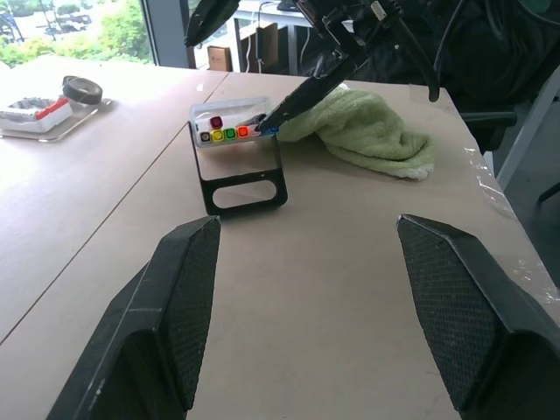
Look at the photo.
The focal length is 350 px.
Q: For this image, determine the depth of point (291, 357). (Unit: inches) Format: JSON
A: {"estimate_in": 8.4}
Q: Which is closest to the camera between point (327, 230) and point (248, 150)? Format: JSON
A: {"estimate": "point (327, 230)"}
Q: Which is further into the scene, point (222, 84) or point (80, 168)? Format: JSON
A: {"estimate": "point (222, 84)"}
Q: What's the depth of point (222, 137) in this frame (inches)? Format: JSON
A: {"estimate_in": 10.9}
